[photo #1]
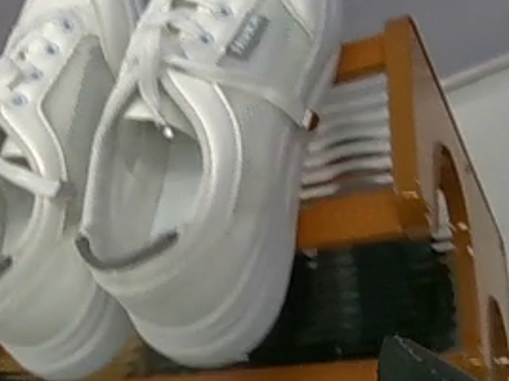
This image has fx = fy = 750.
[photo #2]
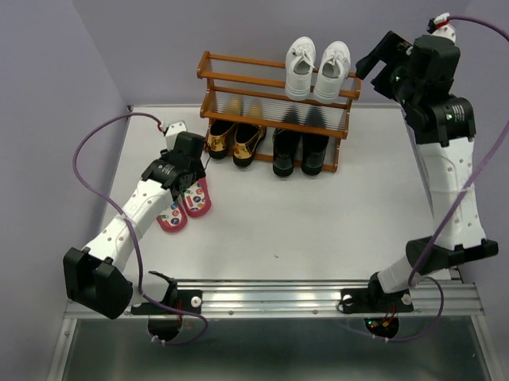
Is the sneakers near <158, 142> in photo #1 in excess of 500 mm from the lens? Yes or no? No.
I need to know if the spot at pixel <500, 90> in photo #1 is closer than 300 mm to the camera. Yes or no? No.
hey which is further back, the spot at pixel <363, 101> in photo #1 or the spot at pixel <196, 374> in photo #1 spot at pixel <196, 374> in photo #1
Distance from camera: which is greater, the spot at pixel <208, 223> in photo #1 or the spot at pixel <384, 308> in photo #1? spot at pixel <384, 308> in photo #1
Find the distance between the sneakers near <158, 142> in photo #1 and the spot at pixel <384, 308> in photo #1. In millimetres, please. 218
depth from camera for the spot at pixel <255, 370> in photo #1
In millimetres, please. 472
